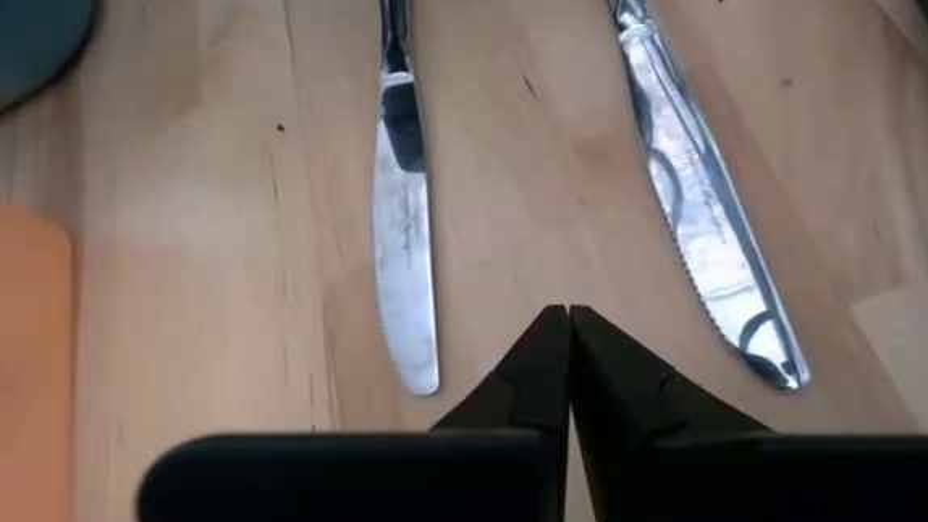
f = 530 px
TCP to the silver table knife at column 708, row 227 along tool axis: 3 cm
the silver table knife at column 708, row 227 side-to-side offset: right: 4 cm
